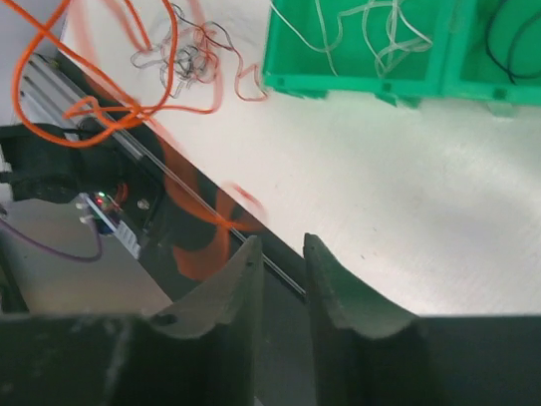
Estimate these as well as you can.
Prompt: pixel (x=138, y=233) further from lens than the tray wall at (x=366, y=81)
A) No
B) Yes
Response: B

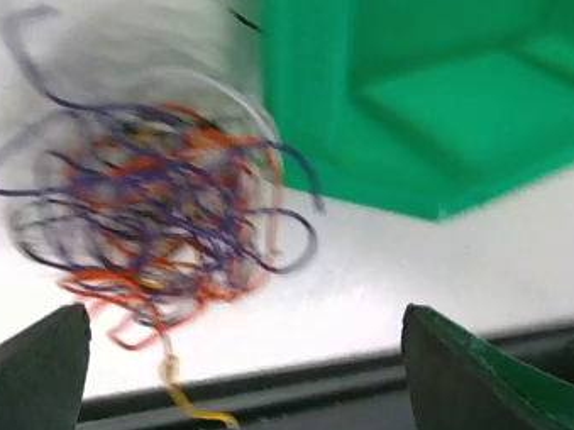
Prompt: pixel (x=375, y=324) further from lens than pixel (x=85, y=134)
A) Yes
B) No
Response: A

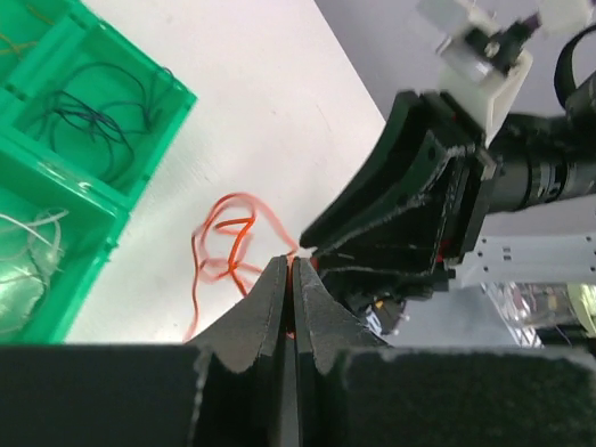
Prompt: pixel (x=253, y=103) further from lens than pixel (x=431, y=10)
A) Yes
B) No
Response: A

